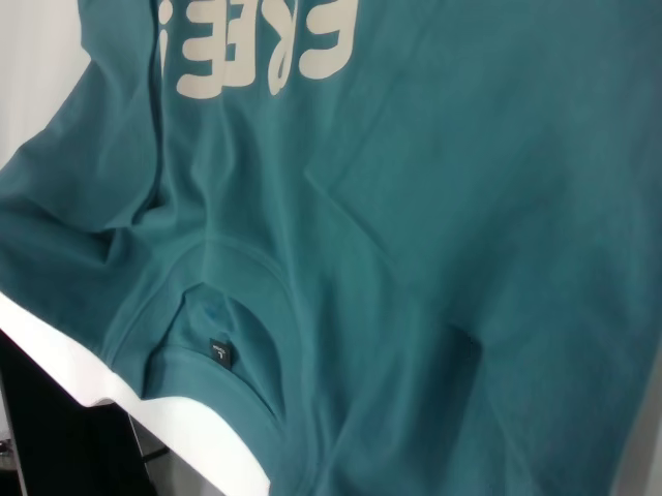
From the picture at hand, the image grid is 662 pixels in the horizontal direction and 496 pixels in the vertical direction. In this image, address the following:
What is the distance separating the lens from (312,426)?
0.28 m

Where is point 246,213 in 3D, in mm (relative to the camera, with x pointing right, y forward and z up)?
(-46, 319, 19)

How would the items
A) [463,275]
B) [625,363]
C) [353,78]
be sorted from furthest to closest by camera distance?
[353,78] → [463,275] → [625,363]

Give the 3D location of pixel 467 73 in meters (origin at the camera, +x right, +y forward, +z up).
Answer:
(0.046, 0.222, 0.063)

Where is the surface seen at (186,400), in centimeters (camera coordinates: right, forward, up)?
(-8.9, 37.0, -8.8)

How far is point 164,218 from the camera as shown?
0.38 m

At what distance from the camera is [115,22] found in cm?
43.7

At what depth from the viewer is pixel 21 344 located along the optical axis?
0.61 meters

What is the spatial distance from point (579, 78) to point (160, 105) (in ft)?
0.90

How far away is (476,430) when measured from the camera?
220 mm

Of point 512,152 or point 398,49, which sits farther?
point 398,49

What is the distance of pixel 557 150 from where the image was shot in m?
0.20

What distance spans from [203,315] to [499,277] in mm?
194

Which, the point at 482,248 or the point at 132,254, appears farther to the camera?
the point at 132,254

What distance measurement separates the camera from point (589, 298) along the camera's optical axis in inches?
7.45

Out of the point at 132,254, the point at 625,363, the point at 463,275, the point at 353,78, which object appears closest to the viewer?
the point at 625,363

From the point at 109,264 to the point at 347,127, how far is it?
0.752ft

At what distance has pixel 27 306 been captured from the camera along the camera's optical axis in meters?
0.40

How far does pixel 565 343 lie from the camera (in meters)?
0.19

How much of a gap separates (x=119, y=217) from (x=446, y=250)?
0.26 m

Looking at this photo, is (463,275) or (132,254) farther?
(132,254)

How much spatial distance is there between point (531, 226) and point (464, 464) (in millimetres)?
88

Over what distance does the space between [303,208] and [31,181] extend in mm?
242
